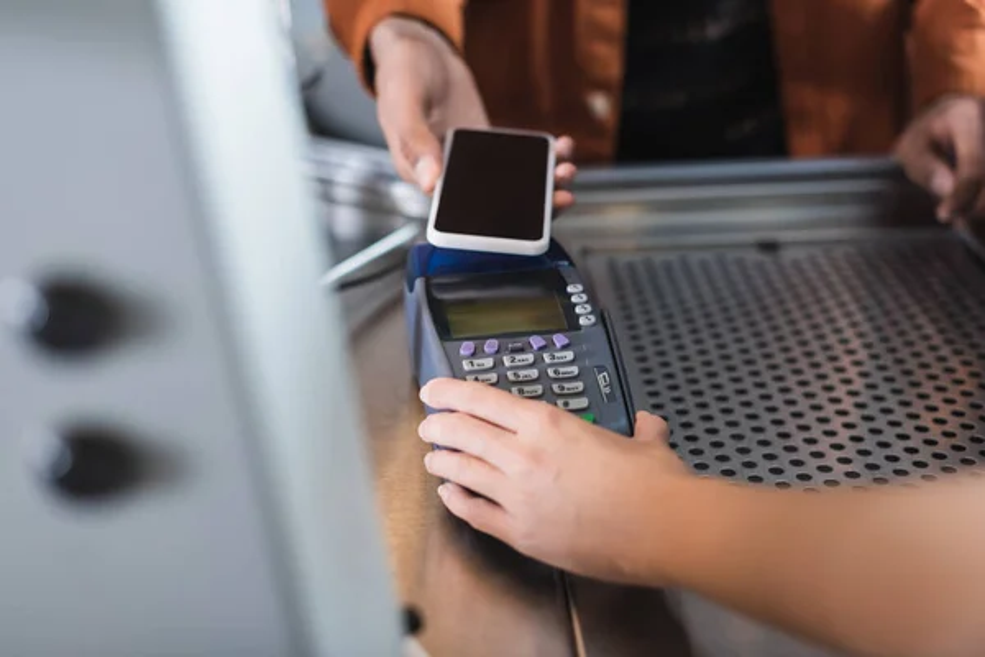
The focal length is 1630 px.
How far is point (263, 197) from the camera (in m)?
0.528
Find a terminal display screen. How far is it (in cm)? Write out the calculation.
Position in the image: (498, 306)
Edge pixels: (434, 307), (560, 304)
Size in pixels = √((560 − 434)² + (307 − 304)²) = 126 px
True size ≈ 6.5 cm
Distance = focal length × true size / size in pixels = 1630 × 6.5 / 126 = 84.1 cm
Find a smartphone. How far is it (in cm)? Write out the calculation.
Position in the image: (494, 192)
Edge pixels: (460, 248), (532, 133)
Size in pixels = √((532 − 460)² + (248 − 133)²) = 136 px
True size ≈ 7.5 cm
Distance = focal length × true size / size in pixels = 1630 × 7.5 / 136 = 89.9 cm
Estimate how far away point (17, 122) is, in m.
0.527
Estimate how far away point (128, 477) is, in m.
0.553
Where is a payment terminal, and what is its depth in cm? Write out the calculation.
Position in the image: (516, 330)
Edge pixels: (407, 276), (626, 388)
Size in pixels = √((626 − 407)² + (388 − 276)²) = 246 px
True size ≈ 12.5 cm
Distance = focal length × true size / size in pixels = 1630 × 12.5 / 246 = 82.8 cm
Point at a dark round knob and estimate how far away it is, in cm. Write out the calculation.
Position in the image: (87, 464)
Edge pixels: (41, 459), (137, 467)
Size in pixels = √((137 − 41)² + (467 − 459)²) = 96 px
True size ≈ 3.2 cm
Distance = focal length × true size / size in pixels = 1630 × 3.2 / 96 = 54.3 cm
